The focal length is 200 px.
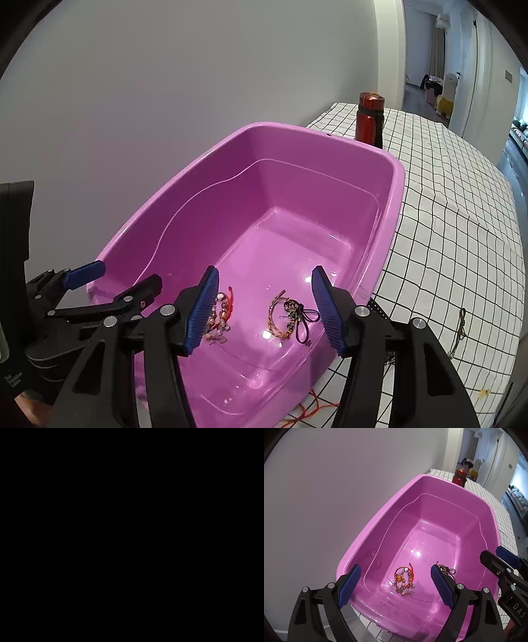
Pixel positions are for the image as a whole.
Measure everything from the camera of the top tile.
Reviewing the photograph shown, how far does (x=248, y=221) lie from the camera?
1.278ft

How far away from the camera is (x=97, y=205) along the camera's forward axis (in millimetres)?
249

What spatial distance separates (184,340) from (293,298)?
0.27 meters

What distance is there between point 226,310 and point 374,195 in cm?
28.7

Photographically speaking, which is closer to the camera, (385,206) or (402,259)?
(385,206)

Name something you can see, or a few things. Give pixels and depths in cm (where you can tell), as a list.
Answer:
- orange cord (317,409)
- thin chain (462,326)
- pink plastic tub (392,211): 15.7 cm
- red bottle (370,118): 38.5 cm
- red cord (231,302)
- purple cord (290,318)

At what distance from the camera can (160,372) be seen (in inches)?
1.77

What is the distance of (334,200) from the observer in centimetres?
31.1

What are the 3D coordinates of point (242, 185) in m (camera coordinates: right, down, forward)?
(-0.037, -0.065, 0.342)

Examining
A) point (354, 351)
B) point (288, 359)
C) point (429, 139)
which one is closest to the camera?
point (354, 351)

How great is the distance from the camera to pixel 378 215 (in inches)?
8.82

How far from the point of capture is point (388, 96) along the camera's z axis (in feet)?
4.58

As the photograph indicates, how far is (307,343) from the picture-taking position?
10.03 inches

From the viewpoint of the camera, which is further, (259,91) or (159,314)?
(259,91)

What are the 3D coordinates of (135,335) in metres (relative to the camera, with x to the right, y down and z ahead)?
(-0.055, 0.047, 0.063)

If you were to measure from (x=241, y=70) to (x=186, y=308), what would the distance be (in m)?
0.47

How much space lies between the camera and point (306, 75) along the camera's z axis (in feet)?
1.75

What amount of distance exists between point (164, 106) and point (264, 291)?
363mm
